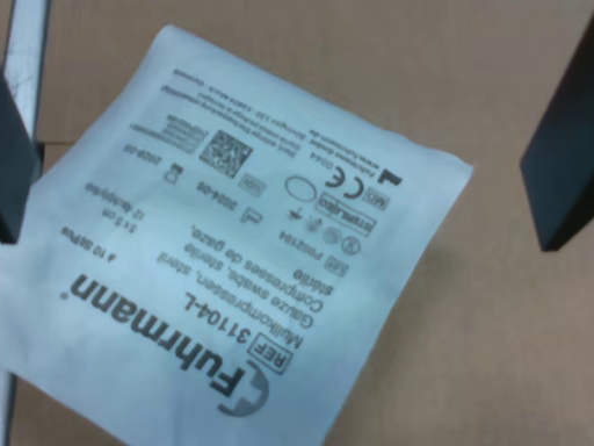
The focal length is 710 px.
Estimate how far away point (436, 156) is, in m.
0.151
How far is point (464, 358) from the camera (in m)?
0.160
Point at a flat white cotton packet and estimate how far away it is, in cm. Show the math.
Pixel: (205, 300)
Endpoints: (53, 167), (370, 351)
Apparent size = √((370 − 53)² + (351 − 167)²) = 367 px
Actual size ≈ 7.1 cm
Distance from the camera = focal length × actual size ÷ apparent size = 710 × 7.1 ÷ 367 = 13.7 cm
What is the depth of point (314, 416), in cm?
12.3
